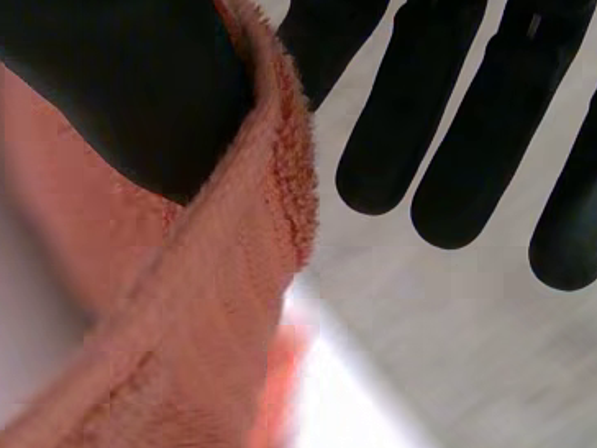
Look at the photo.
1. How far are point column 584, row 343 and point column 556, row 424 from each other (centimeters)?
About 7.4cm
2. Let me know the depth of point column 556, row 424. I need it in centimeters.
About 52.6cm
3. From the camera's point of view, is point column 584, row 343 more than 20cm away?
Yes
